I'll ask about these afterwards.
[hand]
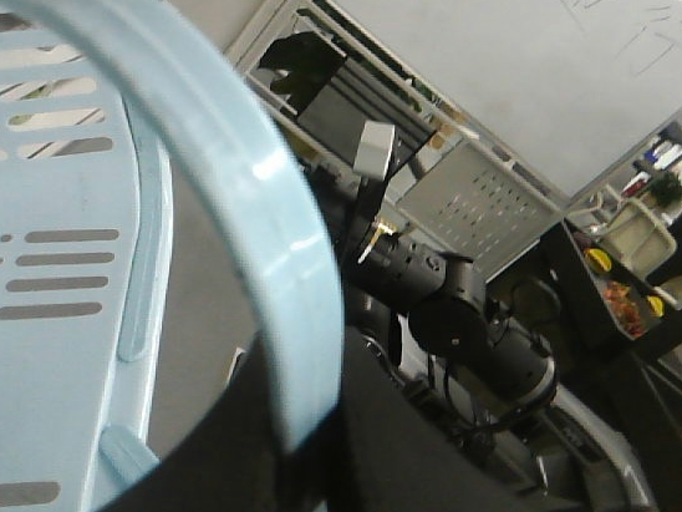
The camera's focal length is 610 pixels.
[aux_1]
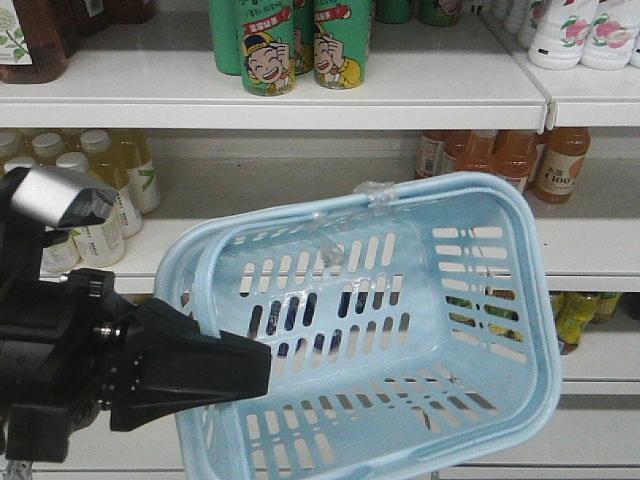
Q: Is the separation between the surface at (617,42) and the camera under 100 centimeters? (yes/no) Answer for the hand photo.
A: no
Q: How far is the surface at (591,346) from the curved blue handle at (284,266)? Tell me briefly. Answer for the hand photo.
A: Best guess: 189.3 centimeters.
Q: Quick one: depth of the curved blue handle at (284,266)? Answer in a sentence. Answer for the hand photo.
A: I'd estimate 7.9 centimeters.
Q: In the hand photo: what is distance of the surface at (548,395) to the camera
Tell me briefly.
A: 50.6 centimeters.
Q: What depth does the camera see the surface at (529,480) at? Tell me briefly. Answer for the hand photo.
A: 53.6 centimeters, roughly.
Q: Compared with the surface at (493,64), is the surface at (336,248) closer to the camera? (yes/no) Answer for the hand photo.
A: yes
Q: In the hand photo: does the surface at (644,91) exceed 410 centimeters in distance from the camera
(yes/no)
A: no
